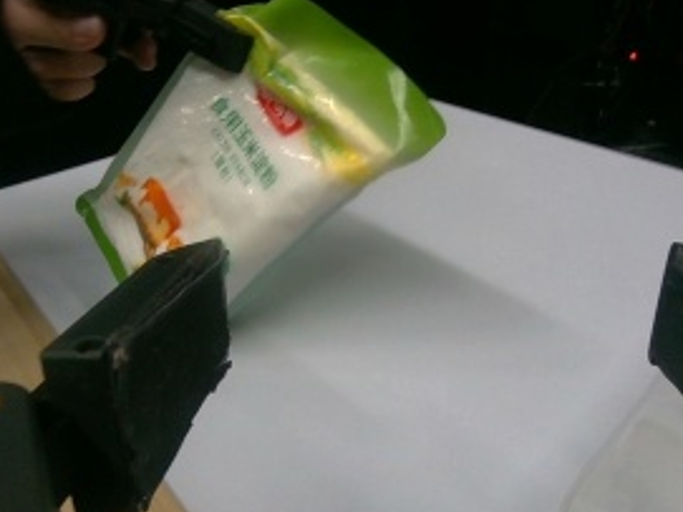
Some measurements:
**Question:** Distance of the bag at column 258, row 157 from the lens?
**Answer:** 30.9 cm.

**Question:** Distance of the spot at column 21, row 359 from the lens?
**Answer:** 37.7 cm.

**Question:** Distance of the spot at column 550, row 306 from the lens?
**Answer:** 35.2 cm.

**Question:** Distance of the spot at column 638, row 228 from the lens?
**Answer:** 41.9 cm.

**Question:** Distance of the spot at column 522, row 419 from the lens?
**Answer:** 28.1 cm.

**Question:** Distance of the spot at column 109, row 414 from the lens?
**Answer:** 6.6 cm.

